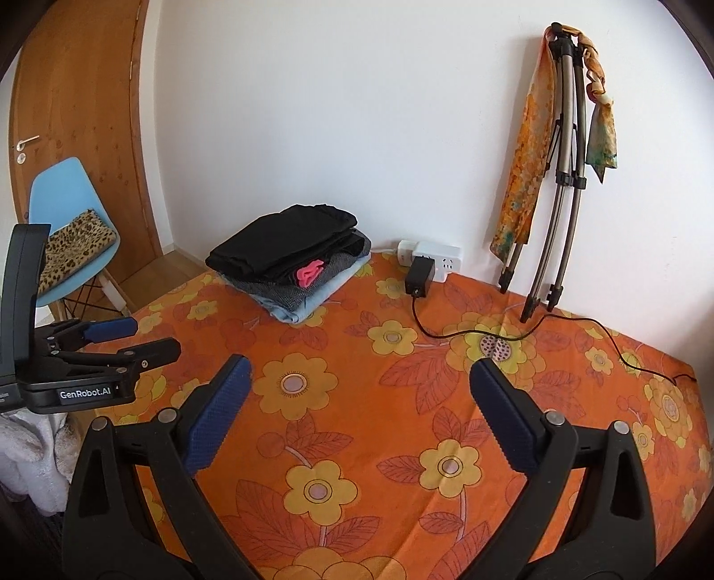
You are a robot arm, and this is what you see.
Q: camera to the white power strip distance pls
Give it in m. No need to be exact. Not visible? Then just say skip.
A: 0.48 metres
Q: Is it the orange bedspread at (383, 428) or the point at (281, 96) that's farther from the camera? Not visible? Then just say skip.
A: the point at (281, 96)
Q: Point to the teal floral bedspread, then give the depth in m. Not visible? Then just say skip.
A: skip
